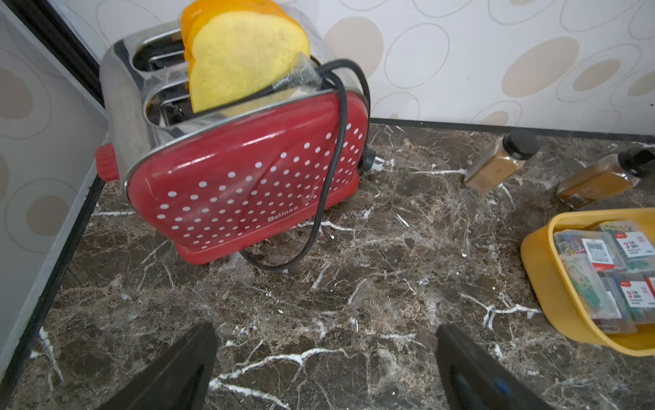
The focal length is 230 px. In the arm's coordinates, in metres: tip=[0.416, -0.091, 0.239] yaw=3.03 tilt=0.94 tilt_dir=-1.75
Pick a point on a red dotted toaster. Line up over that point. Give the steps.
Red dotted toaster: pixel (221, 174)
Where the gripper would land: (310, 330)
Offset right in the picture ≈ -0.080 m
Offset up in the picture ≈ 0.109 m
Picture right, in the arm's axes = (cos(yaw), sin(yaw)) = (cos(3.03), sin(3.03)) = (-0.994, 0.111)
Picture up, in the arm's axes = (-sin(yaw), cos(yaw)) = (-0.111, -0.994)
Move = offset right · picture right + offset up · picture up = -0.080 · (-0.994, 0.111) + 0.109 · (-0.111, -0.994) = (0.067, -0.117) m
New position = tip + move = (0.416, -0.091) + (0.067, -0.117) = (0.483, -0.208) m
Distance to move = √(0.067² + (-0.117)²) = 0.135 m
Lined up before the move (within 0.02 m)? 0.135 ≥ 0.02, so no
